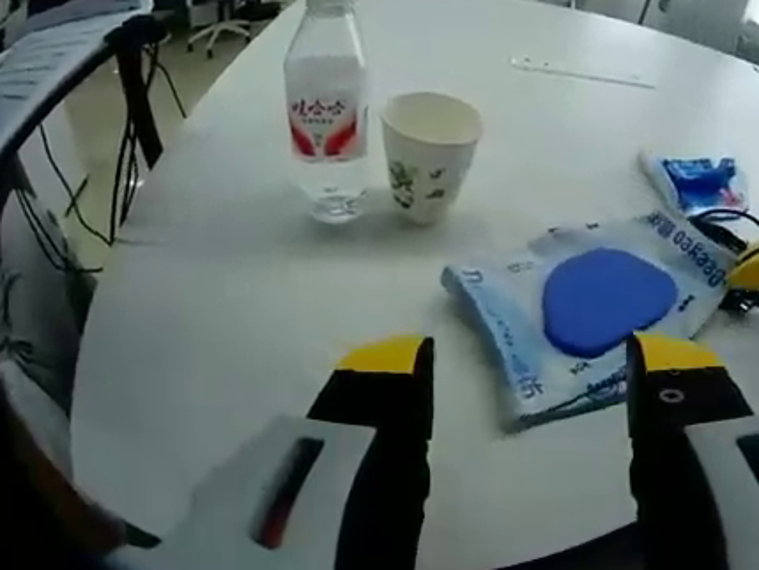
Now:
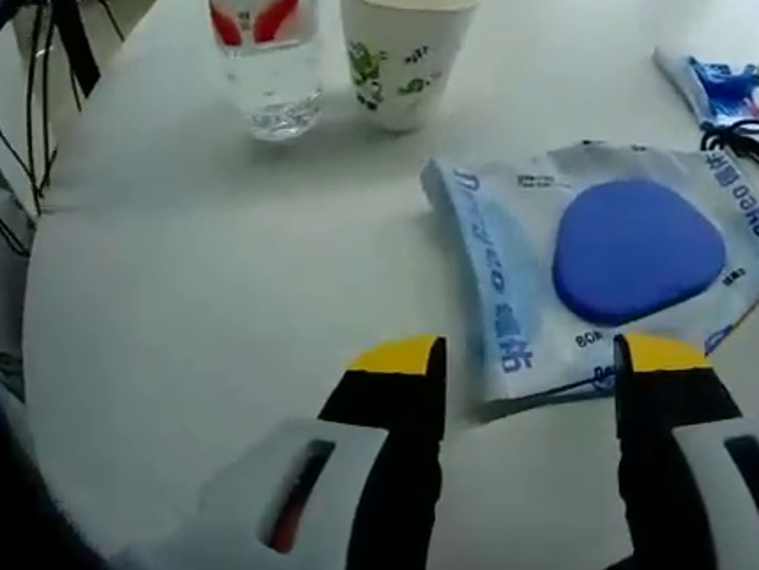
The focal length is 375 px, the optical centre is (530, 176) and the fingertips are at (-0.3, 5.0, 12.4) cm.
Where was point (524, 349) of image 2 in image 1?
[535, 382]
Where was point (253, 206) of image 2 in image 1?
[310, 271]
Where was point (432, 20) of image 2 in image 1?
[449, 150]
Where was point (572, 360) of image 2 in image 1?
[570, 384]
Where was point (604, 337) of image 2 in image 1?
[590, 364]
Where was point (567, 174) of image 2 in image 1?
[549, 254]
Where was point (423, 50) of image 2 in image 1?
[443, 170]
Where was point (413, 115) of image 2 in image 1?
[435, 213]
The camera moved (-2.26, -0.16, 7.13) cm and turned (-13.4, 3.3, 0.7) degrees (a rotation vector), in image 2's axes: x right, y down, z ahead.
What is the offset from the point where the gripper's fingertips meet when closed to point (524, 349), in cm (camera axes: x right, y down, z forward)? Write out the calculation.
In image 1: (535, 382)
Lens distortion: too large to triangulate
Depth ≈ 13.4 cm
Right of the camera ≈ -0.2 cm
Down from the camera ≈ 6.7 cm
From the fingertips = (right, down, depth) − fingertips = (-0.2, 6.7, 13.4) − (-0.3, 5.0, 12.4) = (0.1, 1.7, 1.0) cm
Between the fingers? maybe
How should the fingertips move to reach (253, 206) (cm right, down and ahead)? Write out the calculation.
In image 1: (310, 271)
Lens distortion: too large to triangulate
Depth ≈ 14.5 cm
Right of the camera ≈ -13.4 cm
Down from the camera ≈ 1.4 cm
From the fingertips = (right, down, depth) − fingertips = (-13.4, 1.4, 14.5) − (-0.3, 5.0, 12.4) = (-13.1, -3.6, 2.1) cm
Between the fingers? no
